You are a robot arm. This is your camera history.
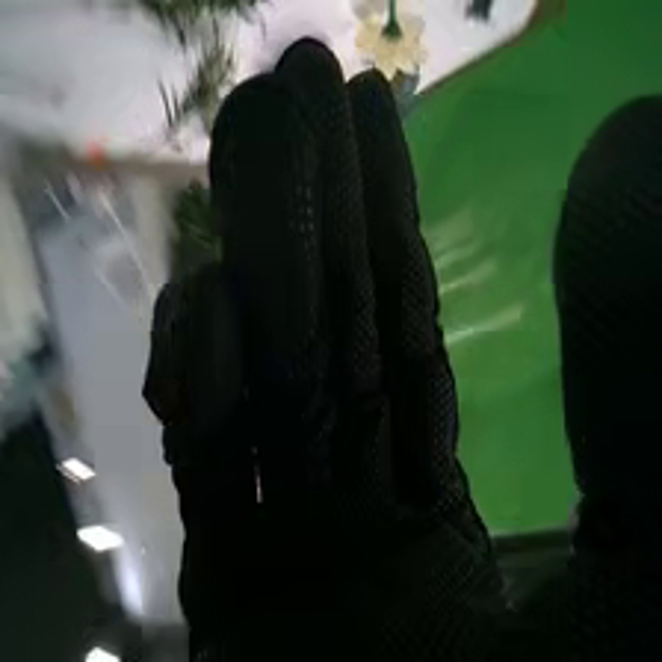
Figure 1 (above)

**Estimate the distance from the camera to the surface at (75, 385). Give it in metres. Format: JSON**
{"result_m": 3.29}

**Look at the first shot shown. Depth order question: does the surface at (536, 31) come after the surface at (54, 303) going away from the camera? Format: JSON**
{"result": false}

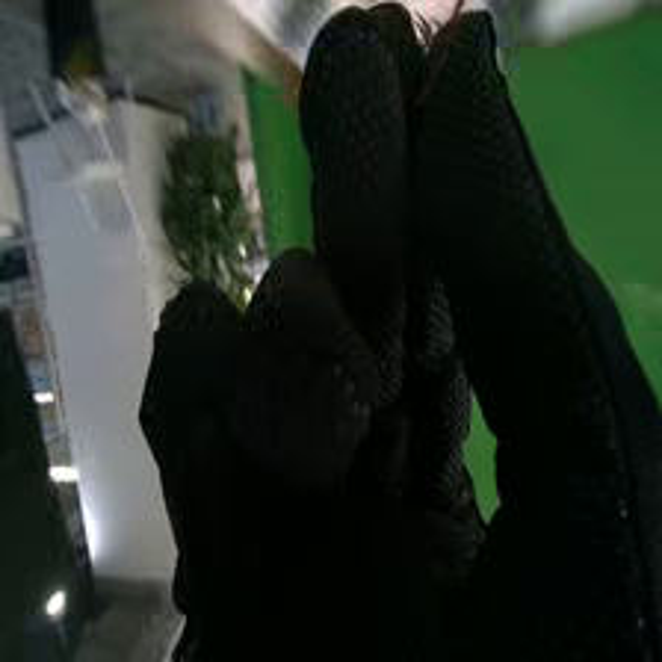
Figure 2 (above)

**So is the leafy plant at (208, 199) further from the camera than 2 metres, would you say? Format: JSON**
{"result": true}

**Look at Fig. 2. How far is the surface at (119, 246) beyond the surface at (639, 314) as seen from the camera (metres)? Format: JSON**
{"result_m": 1.74}

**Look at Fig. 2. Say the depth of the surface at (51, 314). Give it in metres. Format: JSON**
{"result_m": 3.11}

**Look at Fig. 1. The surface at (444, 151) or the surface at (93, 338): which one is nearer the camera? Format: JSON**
{"result": "surface at (444, 151)"}

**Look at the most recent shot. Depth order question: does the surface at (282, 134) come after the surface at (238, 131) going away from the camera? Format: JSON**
{"result": false}

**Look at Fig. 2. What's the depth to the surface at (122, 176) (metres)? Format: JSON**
{"result_m": 2.67}

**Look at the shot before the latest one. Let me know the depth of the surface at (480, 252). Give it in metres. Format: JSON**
{"result_m": 1.31}

